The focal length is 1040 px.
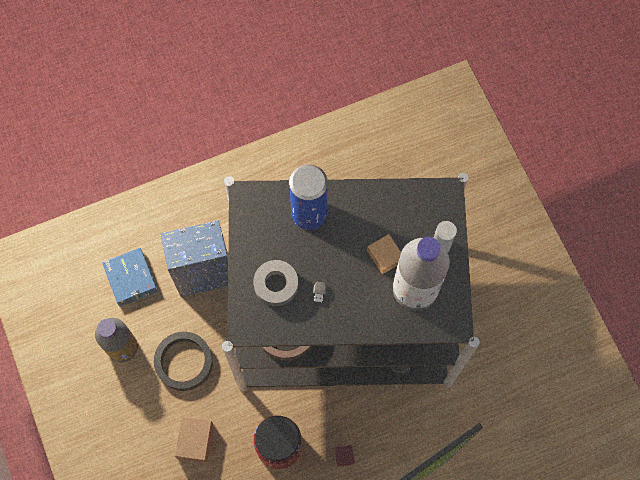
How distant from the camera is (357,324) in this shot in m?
1.506

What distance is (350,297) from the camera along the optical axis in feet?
4.981

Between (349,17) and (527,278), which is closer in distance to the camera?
(527,278)

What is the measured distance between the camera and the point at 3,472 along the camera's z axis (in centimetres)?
230.3

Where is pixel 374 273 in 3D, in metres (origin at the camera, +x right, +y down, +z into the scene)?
(0.080, 0.049, 1.530)

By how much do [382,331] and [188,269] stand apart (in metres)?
0.387

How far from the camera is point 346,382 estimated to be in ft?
5.906

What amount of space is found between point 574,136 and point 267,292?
1.380 m

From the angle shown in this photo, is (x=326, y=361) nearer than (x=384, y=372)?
Yes

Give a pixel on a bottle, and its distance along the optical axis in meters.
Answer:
(116,339), 1.712 meters

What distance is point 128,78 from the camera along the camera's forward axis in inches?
105.44

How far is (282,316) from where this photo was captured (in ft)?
4.951

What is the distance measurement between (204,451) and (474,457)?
457mm

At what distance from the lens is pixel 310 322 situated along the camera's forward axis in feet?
4.942

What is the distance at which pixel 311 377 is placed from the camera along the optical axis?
1803mm

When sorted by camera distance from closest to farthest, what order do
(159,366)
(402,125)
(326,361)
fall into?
(326,361) < (159,366) < (402,125)

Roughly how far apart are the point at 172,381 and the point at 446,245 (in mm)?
575

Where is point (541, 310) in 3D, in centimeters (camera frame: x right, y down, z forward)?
(39.4, 12.6, 185.1)
